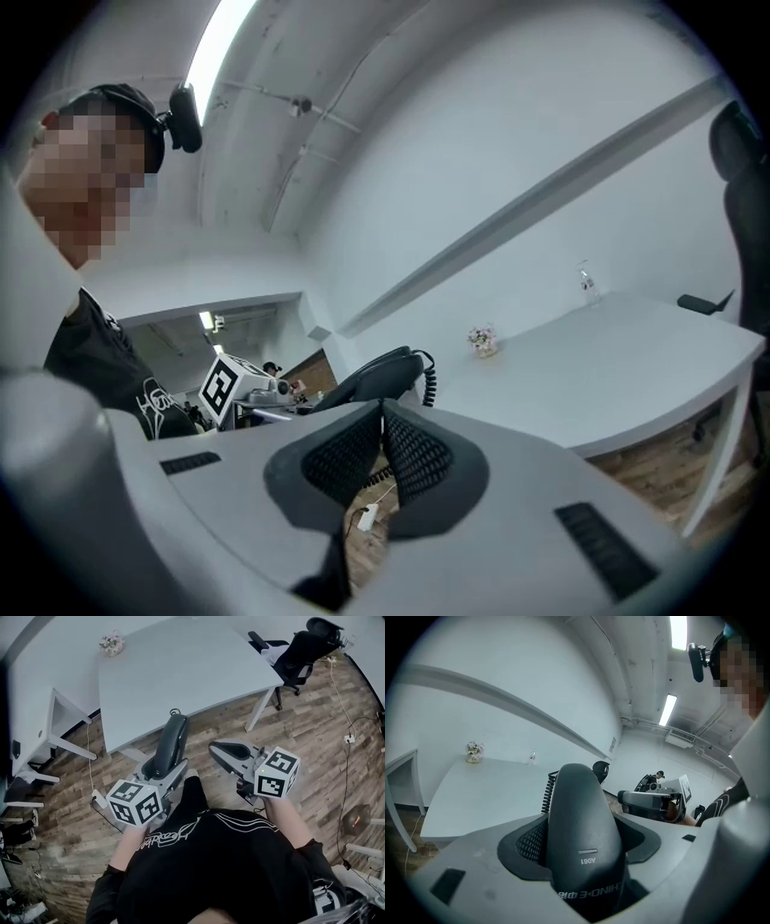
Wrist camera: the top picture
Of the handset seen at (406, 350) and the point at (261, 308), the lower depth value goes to the handset seen at (406, 350).
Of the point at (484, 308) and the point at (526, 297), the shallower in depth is the point at (526, 297).
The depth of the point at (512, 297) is 1042 millimetres.
